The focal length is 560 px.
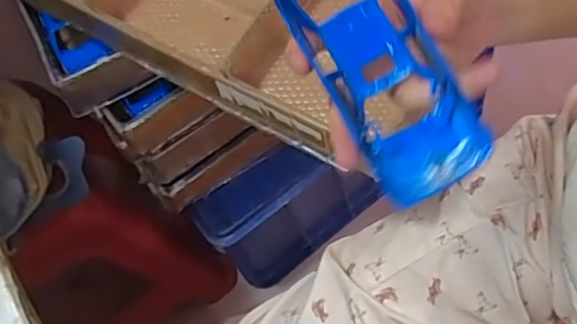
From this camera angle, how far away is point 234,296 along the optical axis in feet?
3.628

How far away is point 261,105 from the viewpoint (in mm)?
446

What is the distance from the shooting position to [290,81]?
0.495 m

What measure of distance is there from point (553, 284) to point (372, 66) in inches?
12.76

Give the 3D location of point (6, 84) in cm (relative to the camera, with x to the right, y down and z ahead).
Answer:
(-34.5, -10.0, 75.8)

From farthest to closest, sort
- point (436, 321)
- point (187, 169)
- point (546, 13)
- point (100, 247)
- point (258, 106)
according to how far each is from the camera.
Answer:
point (100, 247), point (187, 169), point (436, 321), point (258, 106), point (546, 13)

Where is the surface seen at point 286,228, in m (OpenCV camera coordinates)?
(0.001, 0.120, 1.061)

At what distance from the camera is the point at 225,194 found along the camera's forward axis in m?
0.847

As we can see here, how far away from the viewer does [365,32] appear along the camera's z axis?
269mm

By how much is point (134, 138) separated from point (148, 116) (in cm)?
2.9

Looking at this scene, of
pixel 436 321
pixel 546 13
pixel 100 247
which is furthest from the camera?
pixel 100 247

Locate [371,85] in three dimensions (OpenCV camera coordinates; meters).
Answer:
(0.041, -0.037, 0.271)

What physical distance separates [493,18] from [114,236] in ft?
2.117

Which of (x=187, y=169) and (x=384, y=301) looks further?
(x=187, y=169)

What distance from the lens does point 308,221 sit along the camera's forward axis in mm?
1069

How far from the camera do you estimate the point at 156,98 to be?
596mm

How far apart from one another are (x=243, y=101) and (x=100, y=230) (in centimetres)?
41.5

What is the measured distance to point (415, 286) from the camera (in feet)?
1.704

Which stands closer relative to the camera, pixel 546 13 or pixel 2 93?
pixel 546 13

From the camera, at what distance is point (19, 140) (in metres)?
0.694

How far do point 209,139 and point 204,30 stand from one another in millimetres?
188

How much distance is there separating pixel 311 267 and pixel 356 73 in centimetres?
86.7

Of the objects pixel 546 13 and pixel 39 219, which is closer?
pixel 546 13
